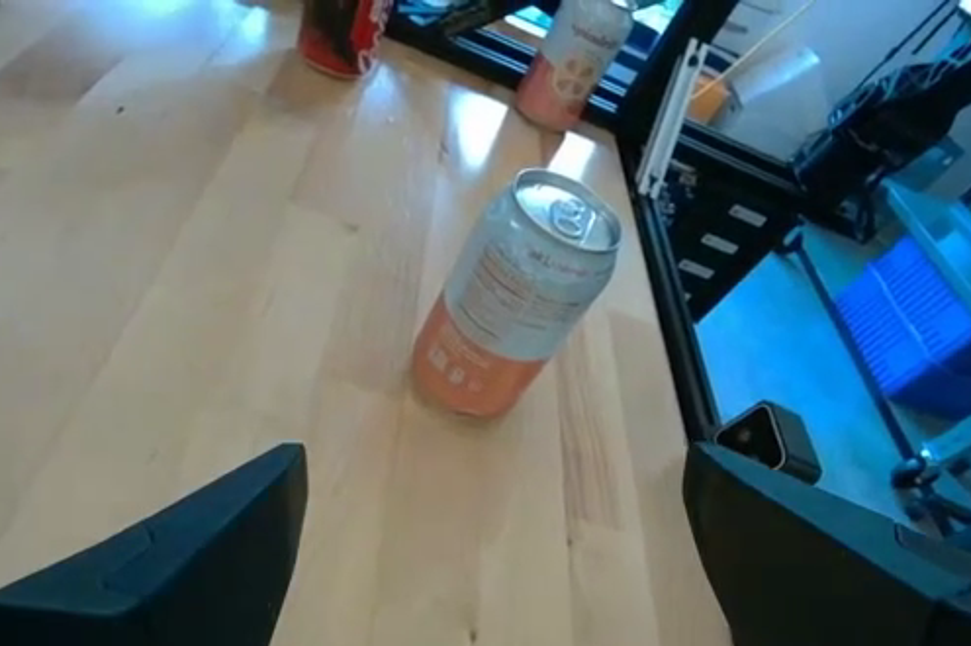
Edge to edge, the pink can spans six centimetres.
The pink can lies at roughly twenty-seven centimetres from the camera.
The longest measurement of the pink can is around thirteen centimetres.
